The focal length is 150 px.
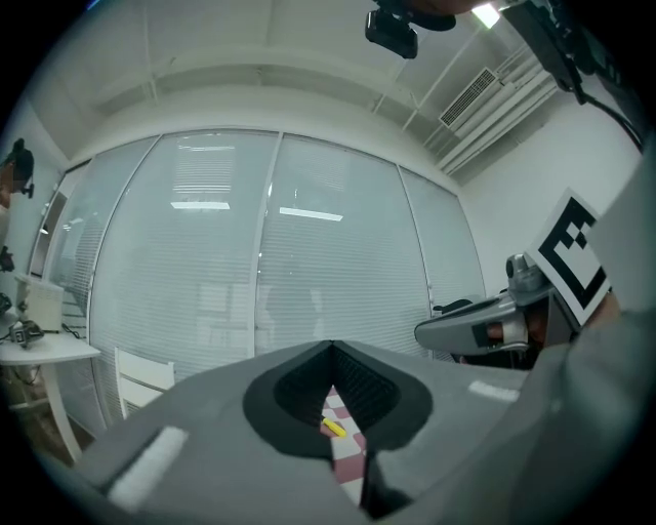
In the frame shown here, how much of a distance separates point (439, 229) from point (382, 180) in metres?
0.643

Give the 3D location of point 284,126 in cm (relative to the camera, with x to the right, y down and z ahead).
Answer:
(-36.3, -108.8, 96.5)

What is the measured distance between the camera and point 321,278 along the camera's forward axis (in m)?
0.736

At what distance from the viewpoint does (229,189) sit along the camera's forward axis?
0.706m

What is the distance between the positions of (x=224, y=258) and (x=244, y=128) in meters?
1.020

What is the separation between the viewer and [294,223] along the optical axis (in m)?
0.772

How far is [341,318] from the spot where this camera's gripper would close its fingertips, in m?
0.640

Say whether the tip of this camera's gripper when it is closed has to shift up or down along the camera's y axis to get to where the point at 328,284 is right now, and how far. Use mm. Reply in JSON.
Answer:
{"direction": "down", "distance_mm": 49}

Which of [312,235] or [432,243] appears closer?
[312,235]

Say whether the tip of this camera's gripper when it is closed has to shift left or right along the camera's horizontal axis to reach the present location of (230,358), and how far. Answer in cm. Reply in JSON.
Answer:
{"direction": "left", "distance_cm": 42.0}

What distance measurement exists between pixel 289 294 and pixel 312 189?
2.030ft

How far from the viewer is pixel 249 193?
737 millimetres

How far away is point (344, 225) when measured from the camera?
0.860m

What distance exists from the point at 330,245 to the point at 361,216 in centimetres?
29.3

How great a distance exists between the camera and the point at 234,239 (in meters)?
0.653

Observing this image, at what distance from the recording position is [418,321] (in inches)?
33.18

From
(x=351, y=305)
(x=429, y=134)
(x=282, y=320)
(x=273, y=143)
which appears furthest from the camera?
(x=429, y=134)

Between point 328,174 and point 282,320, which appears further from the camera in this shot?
point 328,174

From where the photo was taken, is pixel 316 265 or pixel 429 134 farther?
pixel 429 134

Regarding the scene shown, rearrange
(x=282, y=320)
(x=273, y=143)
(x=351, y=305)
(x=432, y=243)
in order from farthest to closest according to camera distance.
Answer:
(x=432, y=243)
(x=273, y=143)
(x=351, y=305)
(x=282, y=320)

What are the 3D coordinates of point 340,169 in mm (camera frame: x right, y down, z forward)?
(74, -657, 986)

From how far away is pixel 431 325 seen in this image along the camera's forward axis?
13.3cm

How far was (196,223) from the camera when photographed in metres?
0.606

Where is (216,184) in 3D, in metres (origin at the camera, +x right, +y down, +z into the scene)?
(-0.628, -0.440, 0.689)

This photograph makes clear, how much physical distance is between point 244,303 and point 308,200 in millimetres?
623

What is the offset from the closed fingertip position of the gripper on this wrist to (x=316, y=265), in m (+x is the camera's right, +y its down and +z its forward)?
(-0.076, -0.045, 0.636)

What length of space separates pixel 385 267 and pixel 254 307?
71.3 centimetres
